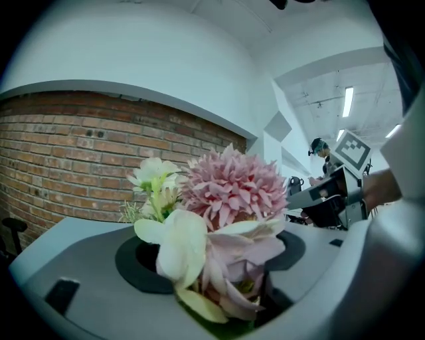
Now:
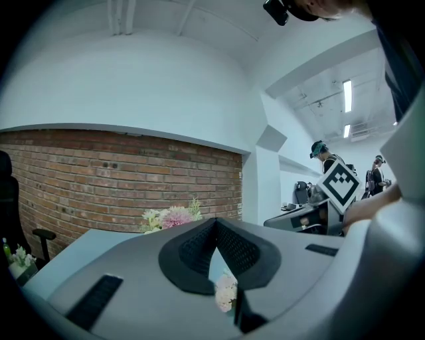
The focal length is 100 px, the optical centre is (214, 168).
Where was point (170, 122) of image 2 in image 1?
[178, 87]
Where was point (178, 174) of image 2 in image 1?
[178, 150]
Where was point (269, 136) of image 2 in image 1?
[277, 123]
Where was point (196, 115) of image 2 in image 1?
[206, 86]
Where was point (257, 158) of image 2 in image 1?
[264, 144]
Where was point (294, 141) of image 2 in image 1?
[293, 135]
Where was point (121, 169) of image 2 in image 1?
[108, 138]
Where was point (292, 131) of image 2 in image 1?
[292, 126]
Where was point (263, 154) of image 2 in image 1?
[269, 141]
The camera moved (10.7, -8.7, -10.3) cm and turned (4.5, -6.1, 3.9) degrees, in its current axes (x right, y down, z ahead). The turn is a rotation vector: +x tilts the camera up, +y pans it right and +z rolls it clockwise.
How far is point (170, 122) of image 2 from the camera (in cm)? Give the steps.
In image 1: (178, 87)
Lens distortion: too large to triangulate
Estimated depth: about 58.2 cm
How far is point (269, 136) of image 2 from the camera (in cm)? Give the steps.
In image 1: (277, 123)
Lens distortion: too large to triangulate
Estimated depth: about 84.9 cm
